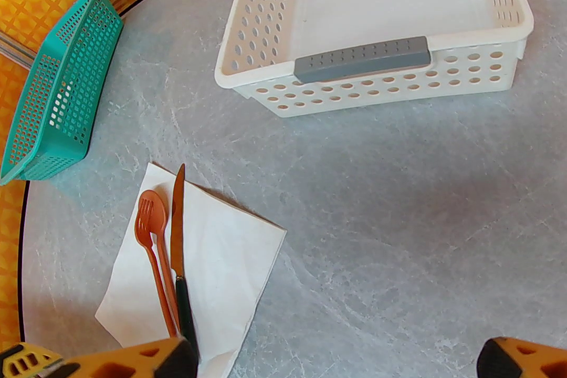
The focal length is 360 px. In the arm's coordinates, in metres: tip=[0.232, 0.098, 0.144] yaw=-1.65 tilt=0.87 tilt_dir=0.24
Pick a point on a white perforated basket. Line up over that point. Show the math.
White perforated basket: pixel (361, 60)
Spot straight below the gripper: (409, 319)
Gap right in the image ≈ -0.004 m
Gap up in the image ≈ 0.141 m
Image right, in the arm's axes = (cos(yaw), sin(yaw)) = (cos(-1.65), sin(-1.65)) = (-0.079, -0.997)
Image up, in the arm's axes = (-sin(yaw), cos(yaw)) = (0.997, -0.079)
Move = gap right × image right + gap up × image up = -0.004 × (-0.079, -0.997) + 0.141 × (0.997, -0.079) = (0.141, -0.007) m
Target = tip + move = (0.232, 0.098) + (0.141, -0.007) = (0.373, 0.091) m
Distance to move = √(0.141² + (-0.007)²) = 0.141 m
Already lined up (within 0.02 m)? 0.141 ≥ 0.02, so no
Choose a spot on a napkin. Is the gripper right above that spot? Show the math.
Napkin: pixel (225, 257)
Spot straight below the gripper: (409, 319)
Gap right in the image ≈ -0.147 m
Gap up in the image ≈ 0.048 m
Image right, in the arm's axes = (cos(yaw), sin(yaw)) = (cos(-1.65), sin(-1.65)) = (-0.079, -0.997)
Image up, in the arm's axes = (-sin(yaw), cos(yaw)) = (0.997, -0.079)
Move = gap right × image right + gap up × image up = -0.147 × (-0.079, -0.997) + 0.048 × (0.997, -0.079) = (0.059, 0.143) m
Target = tip + move = (0.232, 0.098) + (0.059, 0.143) = (0.291, 0.241) m
Distance to move = √(0.059² + 0.143²) = 0.155 m
Lined up (within 0.02 m)? 0.155 ≥ 0.02, so no
